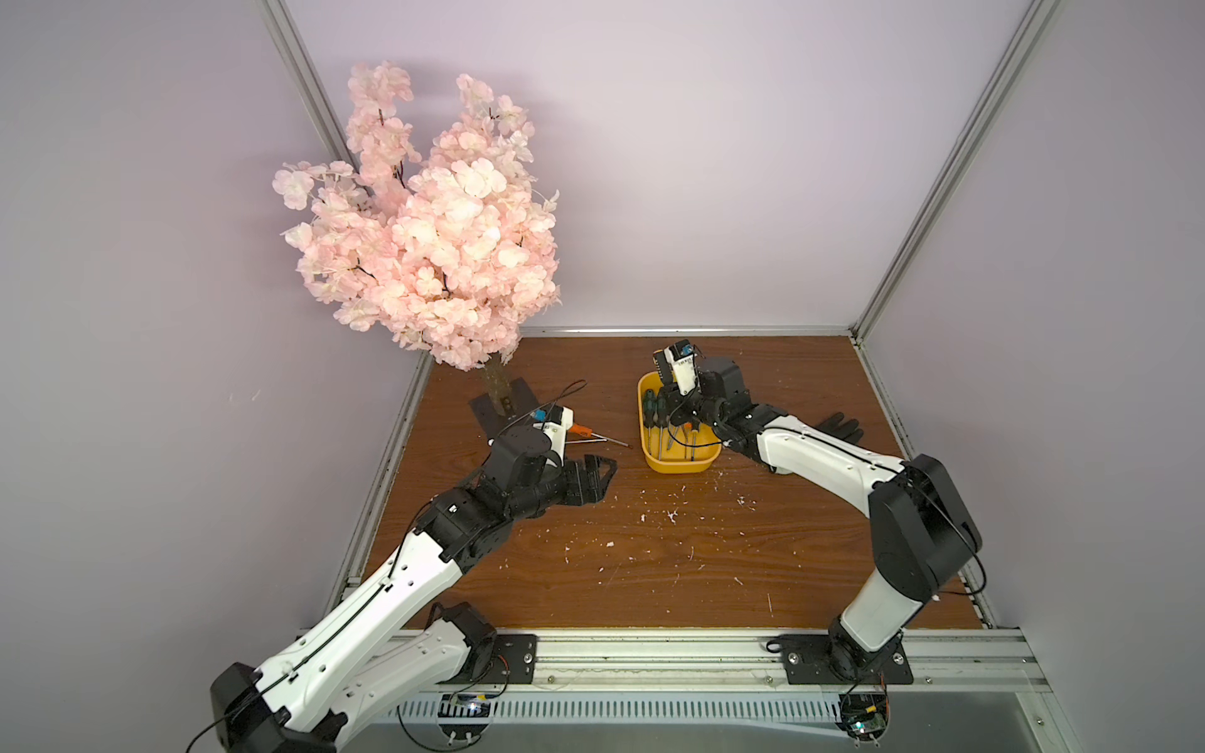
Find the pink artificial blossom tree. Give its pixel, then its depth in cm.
(445, 250), 59.1 cm
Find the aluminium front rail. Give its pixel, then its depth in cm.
(933, 661), 75.9 cm
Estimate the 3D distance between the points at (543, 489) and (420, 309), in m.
0.300
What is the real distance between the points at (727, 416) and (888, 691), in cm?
50.3
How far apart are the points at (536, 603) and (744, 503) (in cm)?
44.3
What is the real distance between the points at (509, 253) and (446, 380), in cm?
63.9
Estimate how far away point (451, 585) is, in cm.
50.4
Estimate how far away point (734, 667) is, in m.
0.744
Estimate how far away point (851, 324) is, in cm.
126.8
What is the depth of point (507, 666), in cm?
74.2
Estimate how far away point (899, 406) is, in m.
1.122
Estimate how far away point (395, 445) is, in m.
1.073
